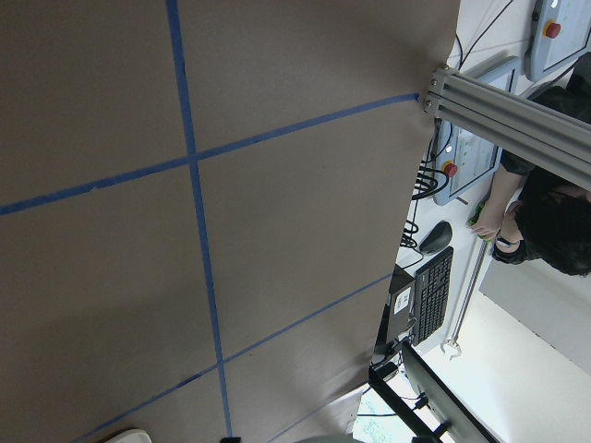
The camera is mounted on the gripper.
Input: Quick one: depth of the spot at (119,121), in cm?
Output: 39.7
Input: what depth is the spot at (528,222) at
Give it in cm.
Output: 114.8
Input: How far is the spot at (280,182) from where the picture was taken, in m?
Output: 0.560
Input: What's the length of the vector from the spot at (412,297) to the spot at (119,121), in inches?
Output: 40.9
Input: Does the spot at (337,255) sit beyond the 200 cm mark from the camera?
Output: no
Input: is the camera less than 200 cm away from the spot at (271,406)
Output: yes
